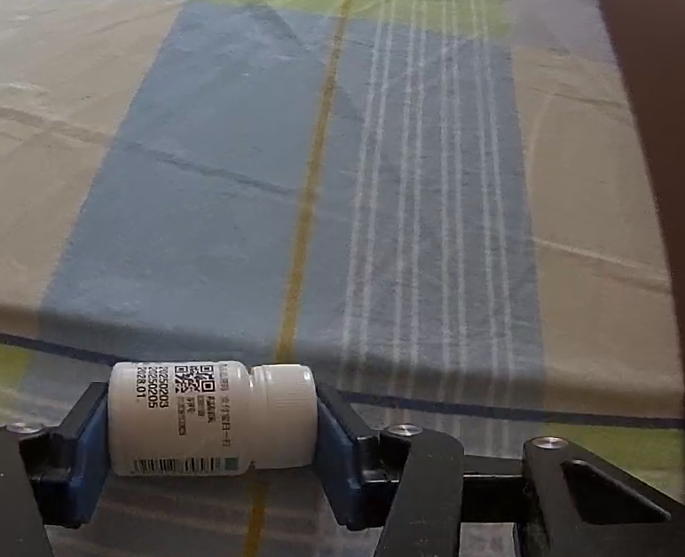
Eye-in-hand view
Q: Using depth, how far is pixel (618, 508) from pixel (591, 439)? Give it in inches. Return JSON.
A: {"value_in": 4.0}
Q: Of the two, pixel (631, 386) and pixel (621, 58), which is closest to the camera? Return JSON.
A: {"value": "pixel (631, 386)"}
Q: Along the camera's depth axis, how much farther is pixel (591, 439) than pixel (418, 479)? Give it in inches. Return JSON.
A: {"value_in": 3.6}
